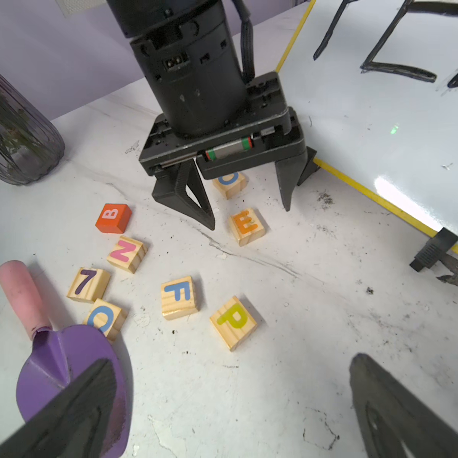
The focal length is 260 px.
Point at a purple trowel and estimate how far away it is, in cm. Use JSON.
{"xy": [65, 350], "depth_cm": 21.1}
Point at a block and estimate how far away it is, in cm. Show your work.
Position in the image: (233, 321)
Edge pixels: (221, 308), (245, 338)
Span in pixels = sqrt((245 - 221)^2 + (338 - 308)^2) = 38 px
Actual span: about 3.0 cm
Distance = focal length * actual span / span in pixels = 260 * 3.0 / 38 = 20.5 cm
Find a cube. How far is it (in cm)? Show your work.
Position in the image: (177, 291)
Edge pixels: (172, 281), (182, 316)
Span in pixels = sqrt((182 - 172)^2 + (316 - 281)^2) = 36 px
Actual span: about 3.1 cm
Distance = focal length * actual span / span in pixels = 260 * 3.1 / 36 = 22.4 cm
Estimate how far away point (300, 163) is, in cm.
17.5
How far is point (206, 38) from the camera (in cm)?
13.2
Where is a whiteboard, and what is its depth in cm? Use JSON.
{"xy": [447, 150], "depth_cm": 21.2}
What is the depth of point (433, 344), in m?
0.20
